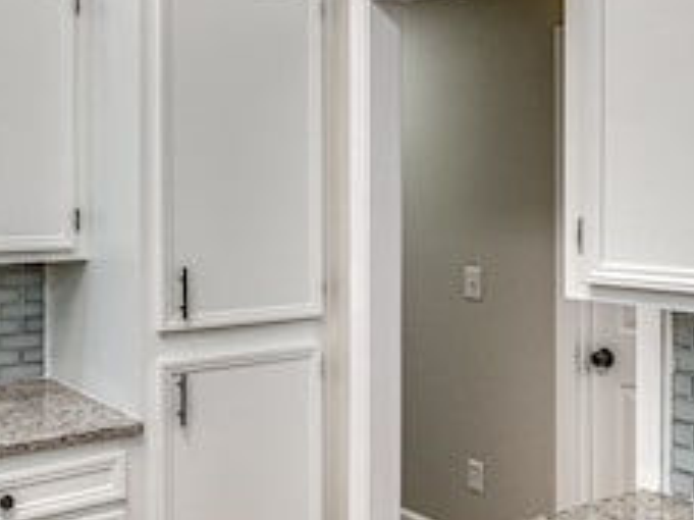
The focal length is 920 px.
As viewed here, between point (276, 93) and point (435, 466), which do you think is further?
point (435, 466)

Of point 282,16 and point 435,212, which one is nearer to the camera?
point 282,16

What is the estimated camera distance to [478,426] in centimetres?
379

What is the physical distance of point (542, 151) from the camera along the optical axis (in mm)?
3541

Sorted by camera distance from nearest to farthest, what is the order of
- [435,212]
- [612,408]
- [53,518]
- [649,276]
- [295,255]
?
[649,276], [53,518], [295,255], [612,408], [435,212]

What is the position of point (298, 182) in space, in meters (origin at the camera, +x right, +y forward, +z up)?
(-0.15, 2.67, 0.23)

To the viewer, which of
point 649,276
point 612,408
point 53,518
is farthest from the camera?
point 612,408

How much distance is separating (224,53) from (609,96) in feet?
3.82

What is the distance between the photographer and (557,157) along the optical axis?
3.48 meters

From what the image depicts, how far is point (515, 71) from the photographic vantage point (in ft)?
11.9

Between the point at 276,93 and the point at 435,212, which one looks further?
the point at 435,212

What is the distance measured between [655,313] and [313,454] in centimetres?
119

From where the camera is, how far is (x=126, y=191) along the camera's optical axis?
2.39 m

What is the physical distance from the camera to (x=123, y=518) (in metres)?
2.38

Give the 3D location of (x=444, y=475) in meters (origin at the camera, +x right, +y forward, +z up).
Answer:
(0.38, 3.97, -0.89)

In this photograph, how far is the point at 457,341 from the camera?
387cm

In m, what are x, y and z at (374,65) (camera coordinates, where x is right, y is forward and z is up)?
(0.07, 2.62, 0.55)

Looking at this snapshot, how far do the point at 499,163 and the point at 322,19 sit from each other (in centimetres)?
124

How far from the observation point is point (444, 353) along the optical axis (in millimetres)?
3939

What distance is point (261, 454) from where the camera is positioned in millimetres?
2630

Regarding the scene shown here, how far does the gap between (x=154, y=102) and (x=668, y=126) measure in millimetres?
1284

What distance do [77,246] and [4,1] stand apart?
0.70m

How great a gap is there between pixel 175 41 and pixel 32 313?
986mm
